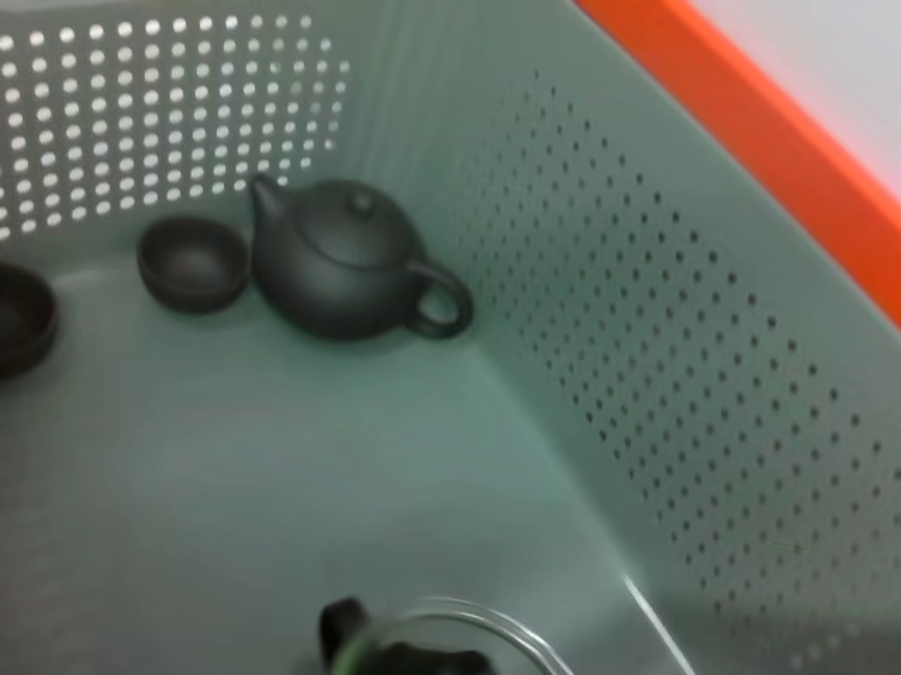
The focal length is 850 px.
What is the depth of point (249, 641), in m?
0.31
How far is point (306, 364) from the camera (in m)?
0.39
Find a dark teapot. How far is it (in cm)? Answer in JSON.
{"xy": [345, 270], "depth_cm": 37.2}
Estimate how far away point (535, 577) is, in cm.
36.2
